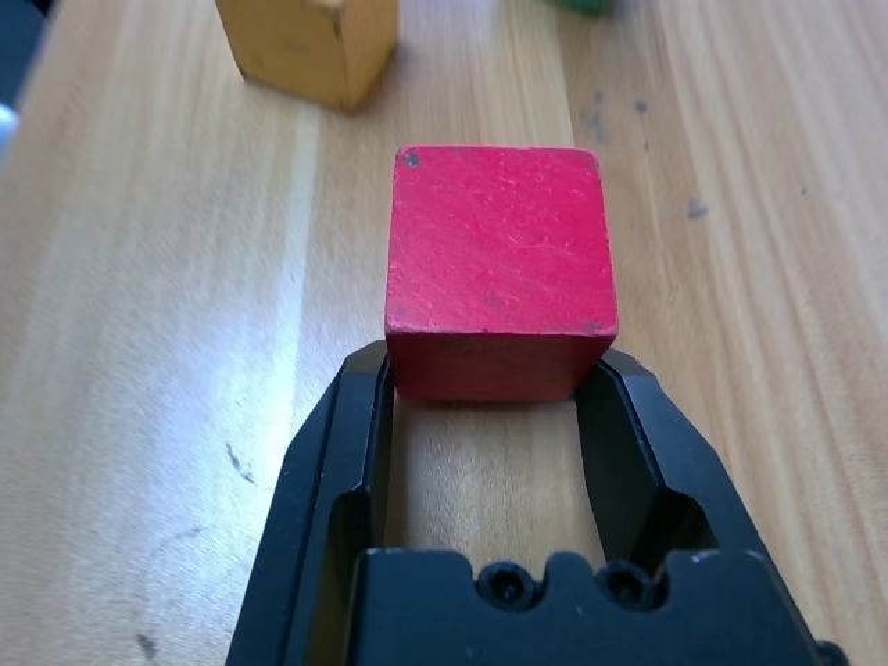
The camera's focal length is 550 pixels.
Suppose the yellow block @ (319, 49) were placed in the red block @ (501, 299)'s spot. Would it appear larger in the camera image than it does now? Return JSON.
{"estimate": "yes"}
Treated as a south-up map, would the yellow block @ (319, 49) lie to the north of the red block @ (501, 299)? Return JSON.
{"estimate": "no"}
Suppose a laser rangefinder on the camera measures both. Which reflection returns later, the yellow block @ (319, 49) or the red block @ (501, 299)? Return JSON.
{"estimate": "the yellow block"}
